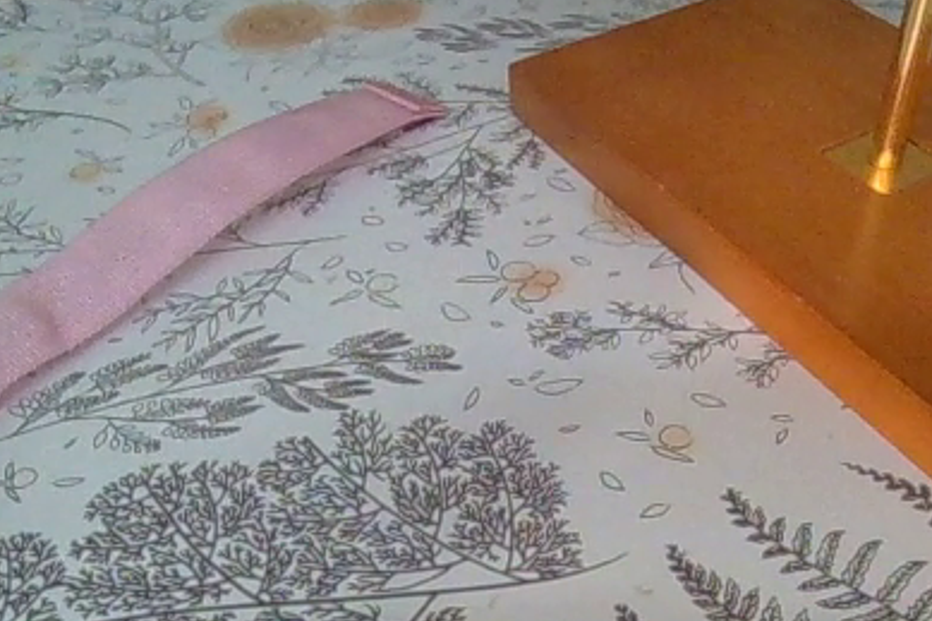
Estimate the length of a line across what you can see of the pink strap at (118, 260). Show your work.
Actual span ≈ 2.4 cm
Opposite edges: (93, 222), (142, 296)
Apparent span = √((142 - 93)² + (296 - 222)²) = 89 px
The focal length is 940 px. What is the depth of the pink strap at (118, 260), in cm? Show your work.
Depth = focal length · actual span / apparent span = 940 · 2.4 / 89 = 25.3 cm
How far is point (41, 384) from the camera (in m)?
0.23
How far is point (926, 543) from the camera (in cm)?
19.7
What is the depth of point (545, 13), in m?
0.36
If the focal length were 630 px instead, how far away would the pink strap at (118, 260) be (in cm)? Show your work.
Depth = focal length · actual span / apparent span = 630 · 2.4 / 89 = 17.0 cm
